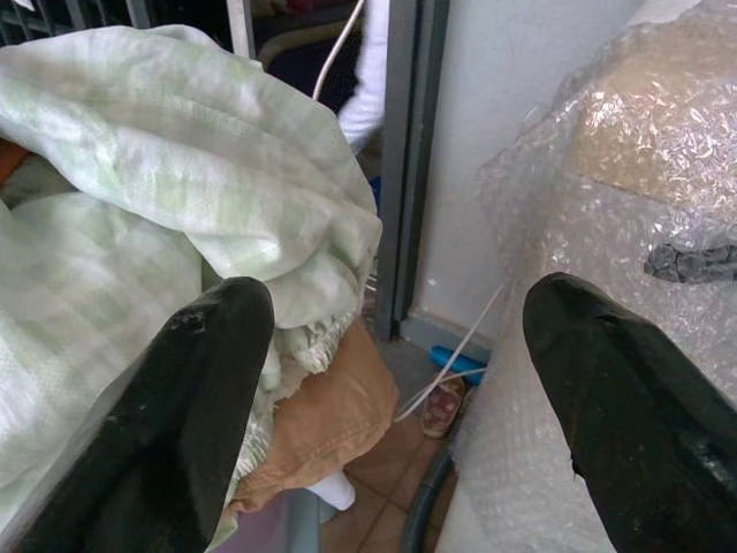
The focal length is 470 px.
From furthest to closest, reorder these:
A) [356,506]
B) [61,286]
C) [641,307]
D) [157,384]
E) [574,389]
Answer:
[356,506]
[641,307]
[61,286]
[574,389]
[157,384]

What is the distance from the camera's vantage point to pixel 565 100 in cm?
23.4

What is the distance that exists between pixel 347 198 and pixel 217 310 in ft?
0.595

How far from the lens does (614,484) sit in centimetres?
7.1

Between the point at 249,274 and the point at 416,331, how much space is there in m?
0.891

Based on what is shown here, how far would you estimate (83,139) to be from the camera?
14.5 cm

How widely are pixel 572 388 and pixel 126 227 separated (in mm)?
160

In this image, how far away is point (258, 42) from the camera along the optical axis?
1.072 metres

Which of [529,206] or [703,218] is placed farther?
[529,206]

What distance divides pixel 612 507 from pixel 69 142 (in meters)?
0.175

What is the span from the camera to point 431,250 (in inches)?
37.71

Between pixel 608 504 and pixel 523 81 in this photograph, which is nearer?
pixel 608 504

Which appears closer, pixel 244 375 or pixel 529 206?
pixel 244 375

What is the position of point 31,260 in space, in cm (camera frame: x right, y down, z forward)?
(-11.8, -0.5, 15.5)

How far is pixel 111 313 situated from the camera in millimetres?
156

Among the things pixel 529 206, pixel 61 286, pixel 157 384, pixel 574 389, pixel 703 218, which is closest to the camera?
pixel 157 384

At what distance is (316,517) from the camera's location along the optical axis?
0.559 m

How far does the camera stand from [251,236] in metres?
0.168

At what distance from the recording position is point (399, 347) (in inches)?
41.48

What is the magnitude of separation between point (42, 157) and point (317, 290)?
0.120 meters

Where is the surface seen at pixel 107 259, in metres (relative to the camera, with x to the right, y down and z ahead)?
(-0.097, -0.006, 0.164)

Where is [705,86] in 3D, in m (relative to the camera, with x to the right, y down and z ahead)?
(0.141, -0.080, 0.194)

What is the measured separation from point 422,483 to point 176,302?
2.666ft
